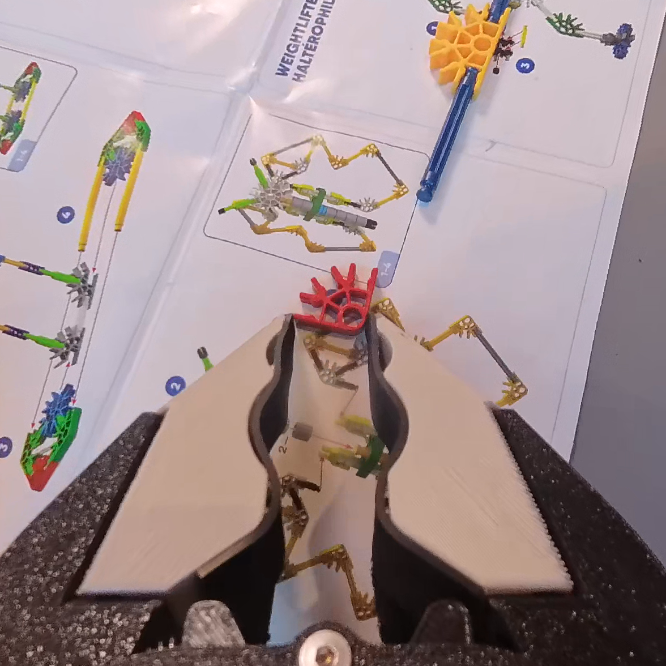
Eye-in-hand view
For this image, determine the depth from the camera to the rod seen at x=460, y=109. 0.171 m
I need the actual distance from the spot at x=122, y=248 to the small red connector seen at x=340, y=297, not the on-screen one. 0.083 m
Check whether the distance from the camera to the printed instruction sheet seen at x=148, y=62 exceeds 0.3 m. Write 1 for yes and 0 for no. 0
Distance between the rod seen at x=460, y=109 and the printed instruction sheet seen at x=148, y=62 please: 0.126 m
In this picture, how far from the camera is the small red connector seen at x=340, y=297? 0.154 m
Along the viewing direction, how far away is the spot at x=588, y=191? 0.164 m
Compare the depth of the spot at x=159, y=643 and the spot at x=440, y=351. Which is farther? the spot at x=440, y=351
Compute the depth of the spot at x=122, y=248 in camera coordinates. 0.170 m
